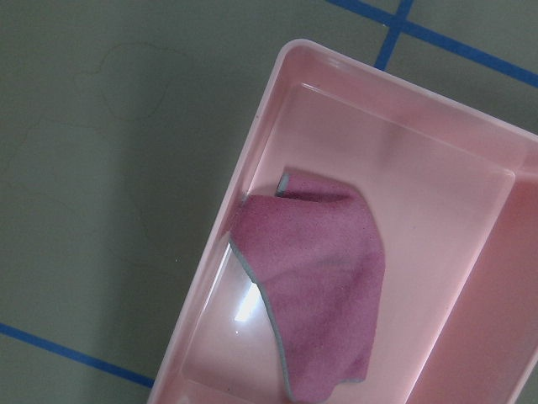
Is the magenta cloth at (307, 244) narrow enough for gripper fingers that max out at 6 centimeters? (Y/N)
N
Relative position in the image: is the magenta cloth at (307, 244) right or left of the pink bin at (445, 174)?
left
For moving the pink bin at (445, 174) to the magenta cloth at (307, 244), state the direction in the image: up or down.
down
